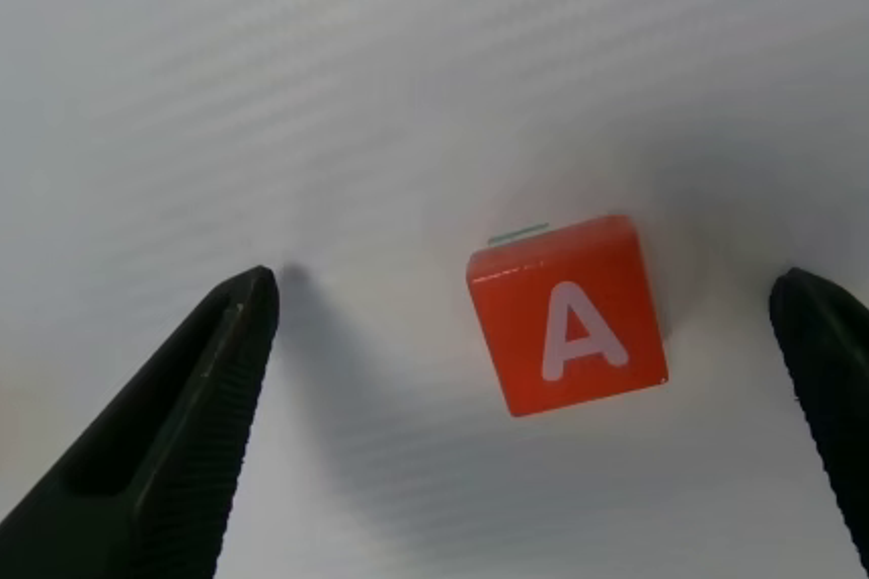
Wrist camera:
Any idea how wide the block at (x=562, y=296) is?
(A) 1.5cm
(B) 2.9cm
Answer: B
